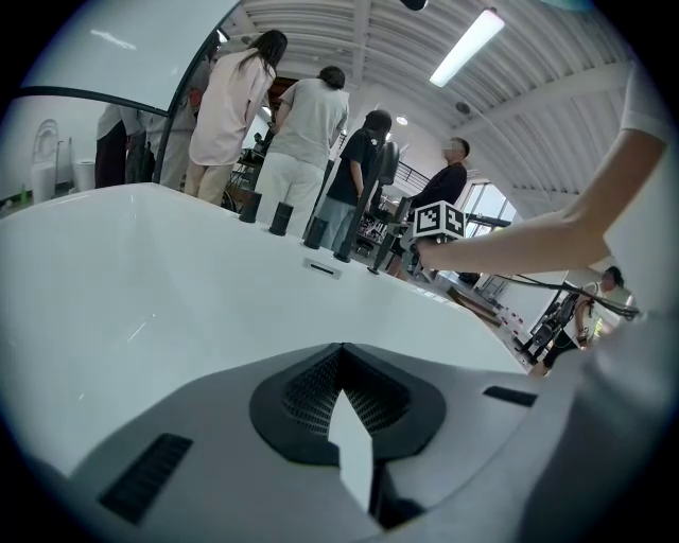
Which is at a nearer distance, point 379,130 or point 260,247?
point 260,247

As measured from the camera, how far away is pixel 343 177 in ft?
3.271

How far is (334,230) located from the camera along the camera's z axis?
119.4 centimetres

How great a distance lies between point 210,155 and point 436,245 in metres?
1.055

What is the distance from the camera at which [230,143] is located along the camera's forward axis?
2.013 ft

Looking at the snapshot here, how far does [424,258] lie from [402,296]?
0.192m

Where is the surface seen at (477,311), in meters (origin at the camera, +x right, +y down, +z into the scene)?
(3.029, 0.936, 2.808)

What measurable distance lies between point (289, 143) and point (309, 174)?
205 millimetres

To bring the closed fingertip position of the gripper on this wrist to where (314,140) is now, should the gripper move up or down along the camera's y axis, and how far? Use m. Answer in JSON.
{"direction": "up", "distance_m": 0.737}

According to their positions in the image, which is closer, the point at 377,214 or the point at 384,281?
the point at 384,281

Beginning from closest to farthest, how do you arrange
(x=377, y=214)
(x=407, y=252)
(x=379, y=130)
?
(x=407, y=252), (x=379, y=130), (x=377, y=214)

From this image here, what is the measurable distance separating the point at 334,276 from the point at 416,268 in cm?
21.3

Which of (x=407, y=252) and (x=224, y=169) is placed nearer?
(x=407, y=252)

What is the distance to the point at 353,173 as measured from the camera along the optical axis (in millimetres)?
949

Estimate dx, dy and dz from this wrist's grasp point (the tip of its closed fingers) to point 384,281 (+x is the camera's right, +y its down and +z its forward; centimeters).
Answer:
(12.6, -1.5, 35.6)

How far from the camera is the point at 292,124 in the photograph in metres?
0.660

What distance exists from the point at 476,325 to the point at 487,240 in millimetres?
510

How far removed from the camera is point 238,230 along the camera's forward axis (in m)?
0.367

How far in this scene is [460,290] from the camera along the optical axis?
322.8cm

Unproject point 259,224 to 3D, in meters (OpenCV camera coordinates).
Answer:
(-0.227, -0.126, 0.419)

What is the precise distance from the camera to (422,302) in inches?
18.68

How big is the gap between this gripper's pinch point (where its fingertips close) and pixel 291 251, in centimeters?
34.2

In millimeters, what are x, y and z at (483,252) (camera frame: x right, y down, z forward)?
(223, -24, 199)

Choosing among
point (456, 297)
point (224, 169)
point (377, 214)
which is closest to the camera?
point (224, 169)

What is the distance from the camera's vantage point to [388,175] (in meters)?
0.204

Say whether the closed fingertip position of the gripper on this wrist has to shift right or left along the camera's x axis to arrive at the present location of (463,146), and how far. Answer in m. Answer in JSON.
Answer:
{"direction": "right", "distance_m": 1.060}

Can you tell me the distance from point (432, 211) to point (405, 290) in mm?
274
